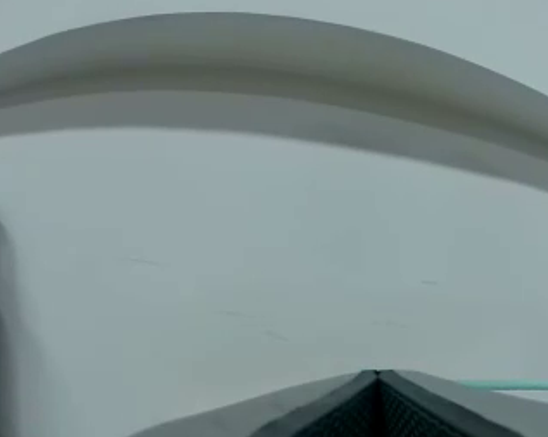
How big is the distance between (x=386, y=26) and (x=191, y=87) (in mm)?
433

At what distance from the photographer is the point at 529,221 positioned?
436 millimetres

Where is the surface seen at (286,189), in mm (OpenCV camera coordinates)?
(22, -58, 524)

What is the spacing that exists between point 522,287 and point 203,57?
0.909 meters

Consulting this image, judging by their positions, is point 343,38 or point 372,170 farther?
point 372,170

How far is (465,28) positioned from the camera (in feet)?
1.268

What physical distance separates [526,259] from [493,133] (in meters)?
0.344

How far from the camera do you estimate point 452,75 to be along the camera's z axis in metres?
0.416

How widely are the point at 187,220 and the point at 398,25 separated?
0.541 meters

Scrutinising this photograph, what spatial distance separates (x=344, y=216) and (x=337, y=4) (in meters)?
0.410

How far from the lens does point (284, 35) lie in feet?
1.517

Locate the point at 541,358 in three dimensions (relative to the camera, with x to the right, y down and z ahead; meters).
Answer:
(0.629, 0.351, 0.356)

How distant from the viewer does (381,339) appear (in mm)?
436

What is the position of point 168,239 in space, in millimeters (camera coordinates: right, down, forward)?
(-207, 38, 532)

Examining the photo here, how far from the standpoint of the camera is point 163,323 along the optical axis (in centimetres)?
50.0

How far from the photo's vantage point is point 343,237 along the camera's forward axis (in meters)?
0.489

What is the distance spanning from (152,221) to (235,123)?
0.845 feet

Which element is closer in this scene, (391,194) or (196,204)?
(391,194)

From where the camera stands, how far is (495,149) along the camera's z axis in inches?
19.22

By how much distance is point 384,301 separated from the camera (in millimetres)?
451

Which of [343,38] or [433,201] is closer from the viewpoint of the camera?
[343,38]
